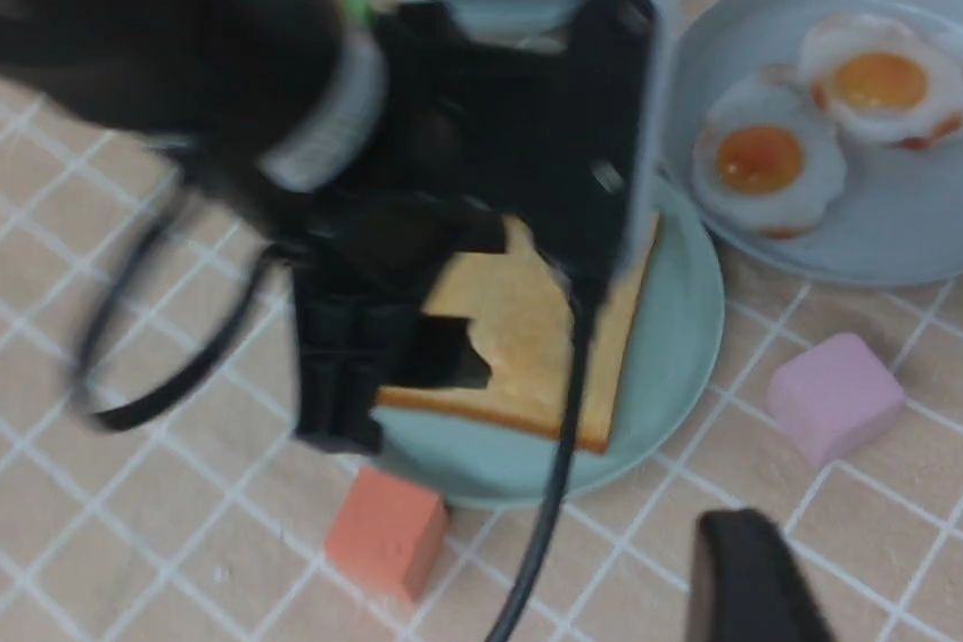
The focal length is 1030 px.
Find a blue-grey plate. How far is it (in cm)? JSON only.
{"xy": [907, 239], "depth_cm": 46.1}
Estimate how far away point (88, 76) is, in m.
0.217
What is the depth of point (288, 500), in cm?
44.0
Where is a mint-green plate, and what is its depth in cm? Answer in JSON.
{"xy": [668, 367], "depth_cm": 44.4}
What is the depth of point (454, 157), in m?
0.285
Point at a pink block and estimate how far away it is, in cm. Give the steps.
Position in the image: (832, 394)
Edge pixels: (782, 429), (886, 367)
Span in pixels = √((886 − 782)² + (429 − 367)²) = 121 px
Actual span ≈ 4.7 cm
Depth = focal length × actual span / span in pixels = 1030 × 4.7 / 121 = 40.0 cm
